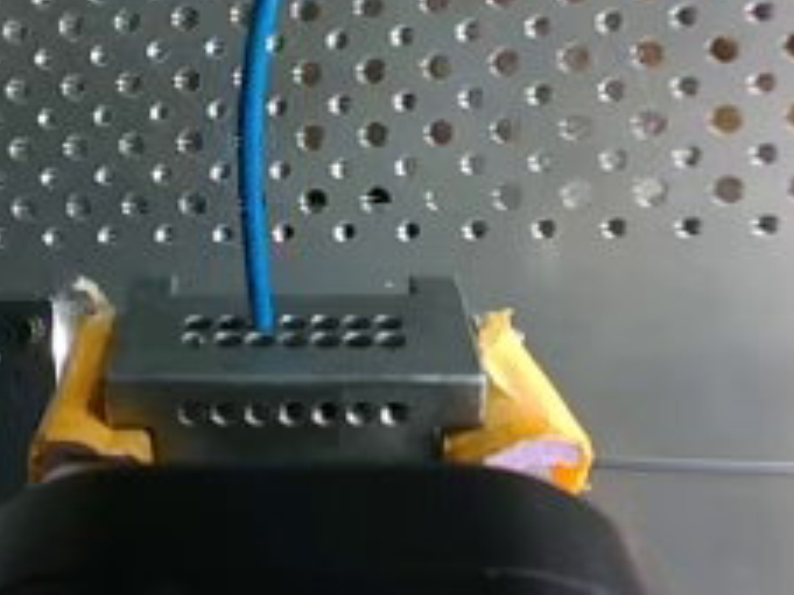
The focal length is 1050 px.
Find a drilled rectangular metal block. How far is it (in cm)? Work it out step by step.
Location: (344, 386)
Edge pixels: (110, 371), (480, 371)
Span in the image = 480 - 110 = 370 px
Actual span ≈ 4.0 cm
Distance = focal length · actual span / span in the image = 1050 · 4.0 / 370 = 11.4 cm
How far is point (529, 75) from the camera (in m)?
0.31
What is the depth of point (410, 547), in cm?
8.0
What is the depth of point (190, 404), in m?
0.11
